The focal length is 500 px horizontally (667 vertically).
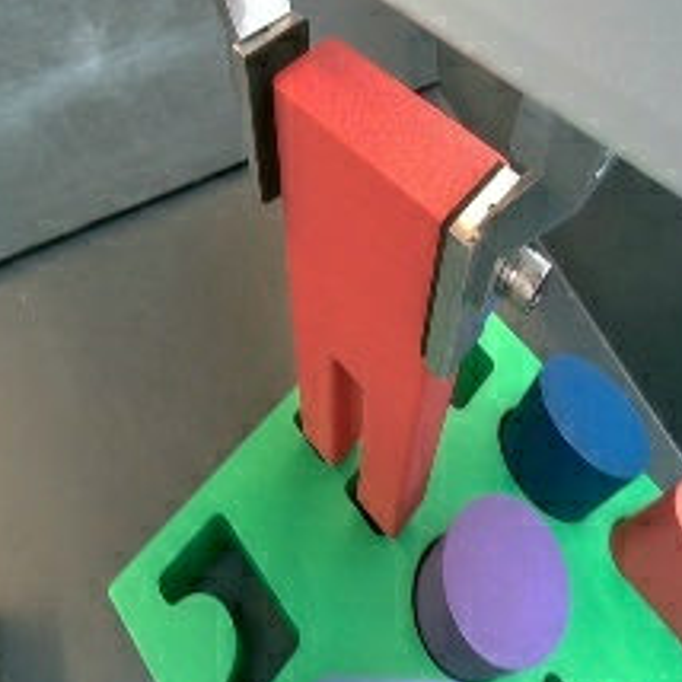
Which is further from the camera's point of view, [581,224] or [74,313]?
[581,224]

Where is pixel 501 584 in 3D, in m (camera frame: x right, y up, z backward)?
(0.062, -0.070, -0.190)

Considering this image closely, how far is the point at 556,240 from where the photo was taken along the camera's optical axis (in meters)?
0.380

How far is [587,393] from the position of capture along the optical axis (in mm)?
226

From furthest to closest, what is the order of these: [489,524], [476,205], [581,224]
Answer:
[581,224] > [489,524] > [476,205]

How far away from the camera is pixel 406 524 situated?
0.789 feet

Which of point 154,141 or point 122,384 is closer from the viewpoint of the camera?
point 122,384

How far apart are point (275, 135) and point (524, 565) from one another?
5.96 inches

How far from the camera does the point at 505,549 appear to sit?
7.70 inches

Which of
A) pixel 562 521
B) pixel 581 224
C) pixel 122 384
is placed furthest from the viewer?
pixel 581 224

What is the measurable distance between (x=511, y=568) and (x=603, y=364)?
205 millimetres

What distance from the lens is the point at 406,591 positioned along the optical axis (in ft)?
0.772

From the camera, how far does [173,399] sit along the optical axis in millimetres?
317

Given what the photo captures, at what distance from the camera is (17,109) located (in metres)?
0.333

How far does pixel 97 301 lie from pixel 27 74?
0.404 ft

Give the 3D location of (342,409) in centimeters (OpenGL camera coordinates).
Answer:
(0.1, -2.3, -22.0)

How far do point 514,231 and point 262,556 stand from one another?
179 millimetres

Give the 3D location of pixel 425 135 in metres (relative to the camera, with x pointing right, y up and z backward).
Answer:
(0.020, 0.037, -0.121)

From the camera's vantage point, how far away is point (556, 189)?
3.70 inches

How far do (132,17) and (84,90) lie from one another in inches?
2.05

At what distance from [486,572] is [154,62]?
337 mm

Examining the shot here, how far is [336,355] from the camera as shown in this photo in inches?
7.07

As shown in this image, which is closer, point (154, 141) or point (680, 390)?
point (680, 390)
